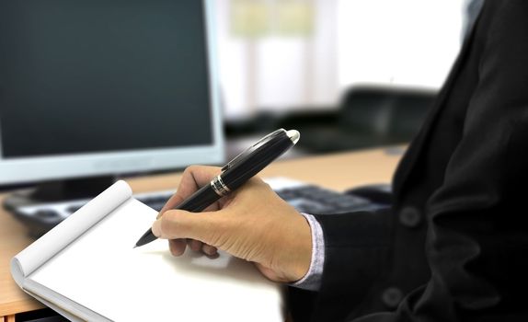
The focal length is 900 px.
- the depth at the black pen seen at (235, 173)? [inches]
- It's roughly 25.2 in from the lens.
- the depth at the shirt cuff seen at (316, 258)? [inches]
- It's roughly 26.2 in from the lens.
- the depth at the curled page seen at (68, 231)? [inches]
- It's roughly 26.1 in from the lens.
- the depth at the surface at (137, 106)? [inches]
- It's roughly 38.2 in from the lens.
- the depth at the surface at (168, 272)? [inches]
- It's roughly 25.6 in from the lens.
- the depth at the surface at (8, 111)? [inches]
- It's roughly 35.1 in from the lens.
